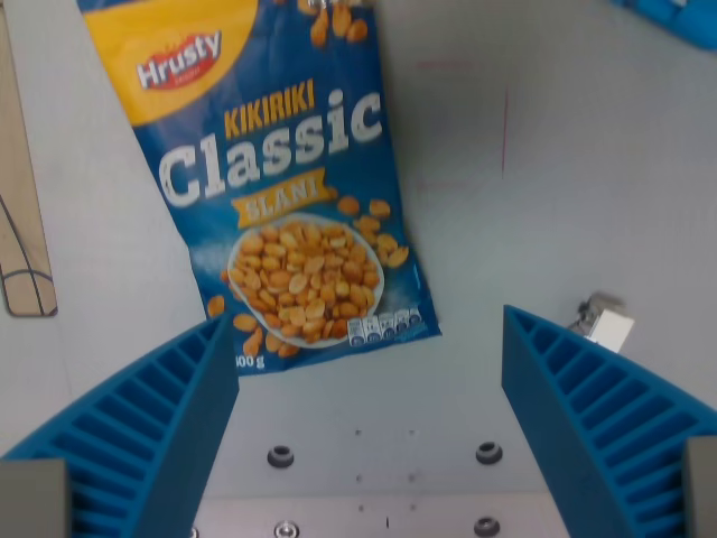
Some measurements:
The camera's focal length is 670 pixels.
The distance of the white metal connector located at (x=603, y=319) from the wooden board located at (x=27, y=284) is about 13.5 inches.
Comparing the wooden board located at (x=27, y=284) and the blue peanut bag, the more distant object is the wooden board.
